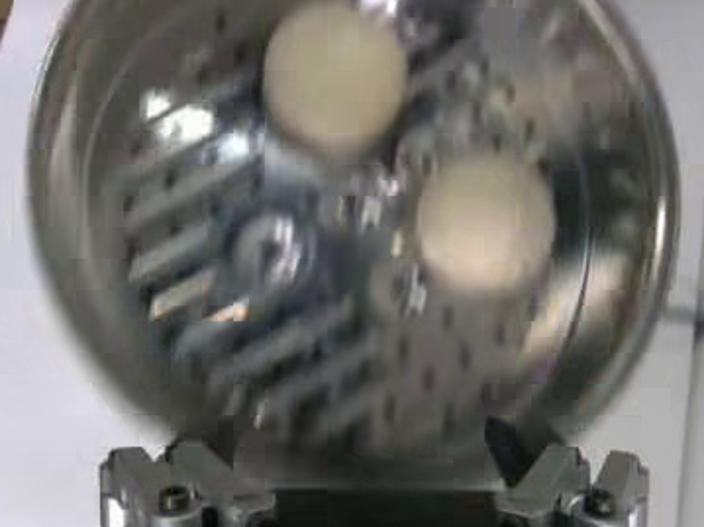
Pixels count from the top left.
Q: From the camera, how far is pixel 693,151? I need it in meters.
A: 0.561 meters
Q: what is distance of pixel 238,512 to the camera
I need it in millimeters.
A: 144 millimeters
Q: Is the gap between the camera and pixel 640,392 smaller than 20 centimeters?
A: No
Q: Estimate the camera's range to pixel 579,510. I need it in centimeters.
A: 15.3 centimeters
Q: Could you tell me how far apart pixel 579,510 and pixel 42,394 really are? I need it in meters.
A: 0.390 meters
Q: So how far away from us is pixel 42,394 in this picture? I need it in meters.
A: 0.435 meters
